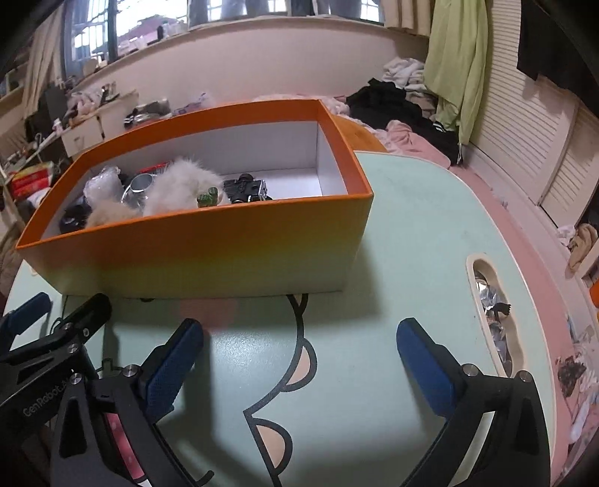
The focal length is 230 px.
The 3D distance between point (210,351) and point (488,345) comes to 16.8 cm.
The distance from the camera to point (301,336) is 11.5 cm.
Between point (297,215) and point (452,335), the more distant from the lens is point (452,335).
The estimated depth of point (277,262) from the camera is 10.1 cm.
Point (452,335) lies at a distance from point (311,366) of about 8.5 cm.
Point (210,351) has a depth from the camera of 10.9 cm.
